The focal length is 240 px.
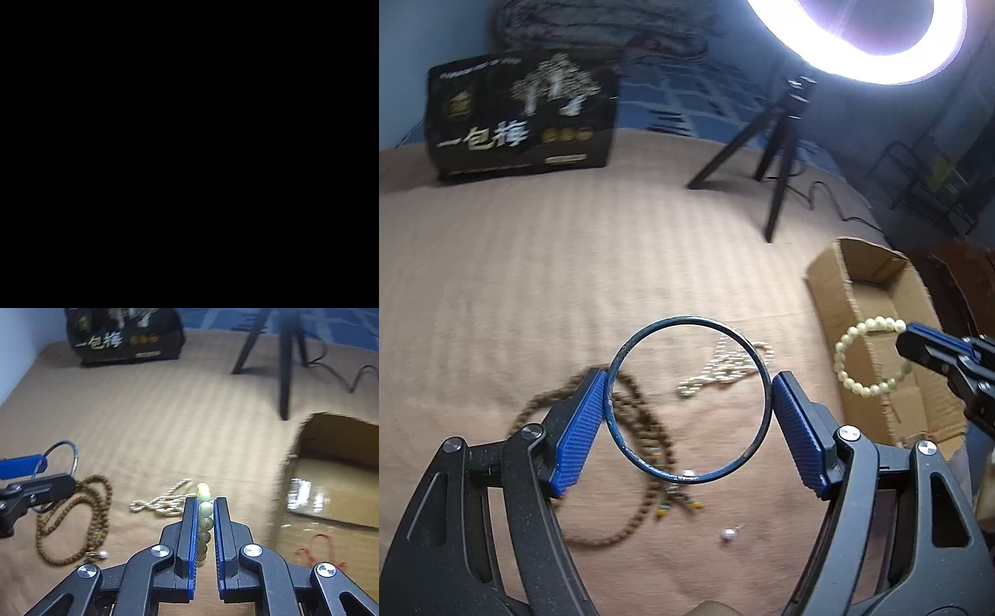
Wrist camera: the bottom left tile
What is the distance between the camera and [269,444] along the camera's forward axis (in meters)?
0.281

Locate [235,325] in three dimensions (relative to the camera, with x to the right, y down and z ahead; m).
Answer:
(0.105, -0.315, 0.482)

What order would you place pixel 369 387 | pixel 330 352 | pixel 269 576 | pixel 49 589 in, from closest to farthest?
pixel 269 576, pixel 49 589, pixel 369 387, pixel 330 352

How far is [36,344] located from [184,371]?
0.511m

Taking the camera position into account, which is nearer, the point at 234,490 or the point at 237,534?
the point at 237,534

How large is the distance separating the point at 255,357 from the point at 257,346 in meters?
0.037

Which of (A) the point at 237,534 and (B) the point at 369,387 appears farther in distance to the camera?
(B) the point at 369,387

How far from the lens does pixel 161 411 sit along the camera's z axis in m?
0.345

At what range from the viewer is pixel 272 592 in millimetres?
61

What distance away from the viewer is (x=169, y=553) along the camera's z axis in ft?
0.264

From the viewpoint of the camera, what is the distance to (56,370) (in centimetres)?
49.5

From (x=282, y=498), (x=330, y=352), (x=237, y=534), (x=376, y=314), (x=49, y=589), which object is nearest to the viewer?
(x=237, y=534)

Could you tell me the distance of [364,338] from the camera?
38.9 centimetres

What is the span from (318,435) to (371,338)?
42.9cm

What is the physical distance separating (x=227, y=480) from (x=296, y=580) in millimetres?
197

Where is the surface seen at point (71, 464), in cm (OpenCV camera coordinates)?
(-17.5, 0.7, 32.2)

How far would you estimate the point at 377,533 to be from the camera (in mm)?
184

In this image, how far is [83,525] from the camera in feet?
0.870

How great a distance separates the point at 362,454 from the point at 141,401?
12.76 inches

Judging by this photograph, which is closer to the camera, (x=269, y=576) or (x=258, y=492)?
(x=269, y=576)

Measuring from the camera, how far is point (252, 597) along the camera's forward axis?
70mm

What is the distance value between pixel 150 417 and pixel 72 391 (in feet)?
0.694

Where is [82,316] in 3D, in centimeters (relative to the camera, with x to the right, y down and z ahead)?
(-21.8, -28.2, 37.4)
